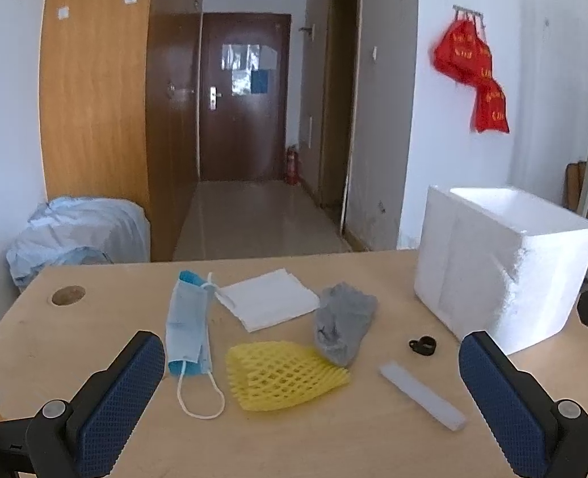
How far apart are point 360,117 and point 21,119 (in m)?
1.993

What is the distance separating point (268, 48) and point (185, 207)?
7.012 ft

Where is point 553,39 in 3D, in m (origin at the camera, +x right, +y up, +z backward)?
(1.626, 1.262, -1.476)

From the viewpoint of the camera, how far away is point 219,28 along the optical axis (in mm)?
3408

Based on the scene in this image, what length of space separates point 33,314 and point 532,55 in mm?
2412

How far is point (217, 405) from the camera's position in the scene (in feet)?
0.971

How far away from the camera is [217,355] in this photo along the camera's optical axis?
36.3 centimetres

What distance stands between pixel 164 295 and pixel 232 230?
7.384 feet

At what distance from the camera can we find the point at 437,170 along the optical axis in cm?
168.7

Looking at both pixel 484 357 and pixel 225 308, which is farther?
pixel 225 308

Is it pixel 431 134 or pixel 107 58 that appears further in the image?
pixel 431 134

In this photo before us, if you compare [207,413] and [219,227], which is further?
[219,227]

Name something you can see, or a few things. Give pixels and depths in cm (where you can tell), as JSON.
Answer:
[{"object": "blue face mask", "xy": [188, 330], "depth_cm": 38.4}, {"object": "yellow foam net", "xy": [284, 376]}, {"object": "folded white cloth", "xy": [269, 305], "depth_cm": 44.3}, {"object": "white foam box", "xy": [502, 268], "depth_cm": 30.1}, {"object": "white strip", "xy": [423, 396], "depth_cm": 29.4}, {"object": "small black clip", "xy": [423, 345], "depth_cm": 37.1}]

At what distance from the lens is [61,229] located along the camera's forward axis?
1250 millimetres

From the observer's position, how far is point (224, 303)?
443 millimetres

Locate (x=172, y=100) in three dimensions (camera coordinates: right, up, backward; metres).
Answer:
(-0.823, 0.921, -2.121)

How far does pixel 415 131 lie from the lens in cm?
158.3

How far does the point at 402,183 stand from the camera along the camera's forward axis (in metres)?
1.710
